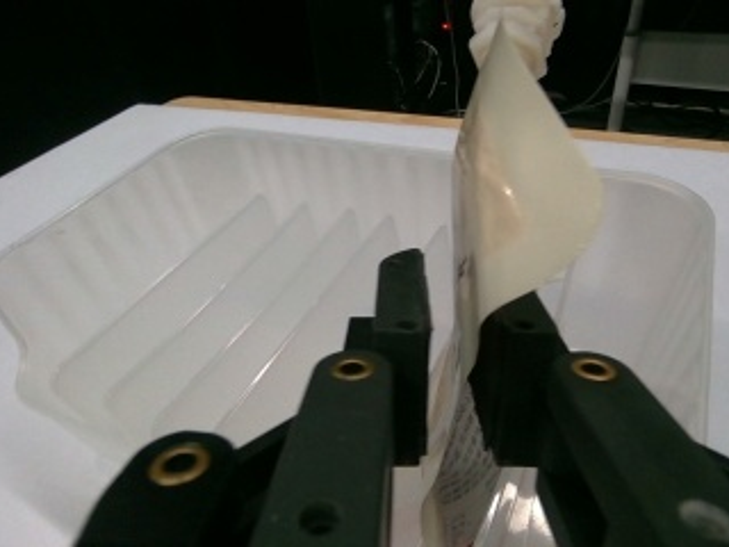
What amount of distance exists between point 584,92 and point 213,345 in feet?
6.006

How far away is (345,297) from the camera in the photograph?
195 mm

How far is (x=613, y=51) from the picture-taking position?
4.938 feet

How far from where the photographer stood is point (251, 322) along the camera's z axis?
19.2 centimetres

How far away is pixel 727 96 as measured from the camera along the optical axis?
4.699ft

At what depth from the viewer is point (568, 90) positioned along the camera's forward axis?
171.4 centimetres

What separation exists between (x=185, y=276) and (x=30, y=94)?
1.121 m

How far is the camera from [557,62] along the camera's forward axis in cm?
166.8

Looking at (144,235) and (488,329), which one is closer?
(488,329)

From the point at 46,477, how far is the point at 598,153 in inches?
15.17

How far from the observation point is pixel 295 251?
0.729ft

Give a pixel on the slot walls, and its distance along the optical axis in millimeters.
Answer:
(260,283), 205 millimeters

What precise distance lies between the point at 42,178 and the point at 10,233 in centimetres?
9.2

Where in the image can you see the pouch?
(511,229)

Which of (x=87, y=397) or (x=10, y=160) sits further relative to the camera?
(x=10, y=160)

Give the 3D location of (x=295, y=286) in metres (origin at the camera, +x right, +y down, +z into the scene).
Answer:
(-0.028, 0.005, 0.206)

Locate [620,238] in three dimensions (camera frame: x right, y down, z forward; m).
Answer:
(0.097, -0.013, 0.180)

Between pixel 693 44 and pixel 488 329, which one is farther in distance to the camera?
pixel 693 44

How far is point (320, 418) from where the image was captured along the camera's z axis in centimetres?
6.2
